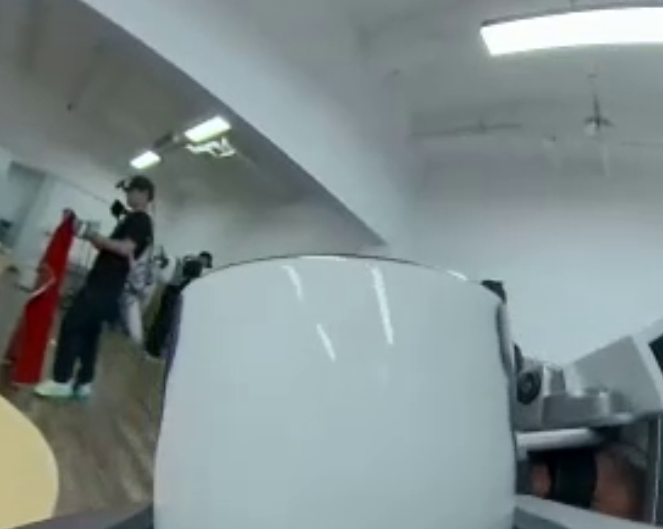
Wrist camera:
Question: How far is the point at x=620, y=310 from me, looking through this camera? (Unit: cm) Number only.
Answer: 215.8

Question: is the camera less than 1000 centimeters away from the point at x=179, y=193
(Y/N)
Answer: Y.

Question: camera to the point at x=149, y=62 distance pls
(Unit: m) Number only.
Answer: 1.984

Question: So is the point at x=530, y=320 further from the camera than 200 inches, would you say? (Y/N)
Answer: N.

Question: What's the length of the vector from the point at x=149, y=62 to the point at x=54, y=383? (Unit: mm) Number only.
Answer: 2128

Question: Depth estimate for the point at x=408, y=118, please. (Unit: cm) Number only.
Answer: 364.4

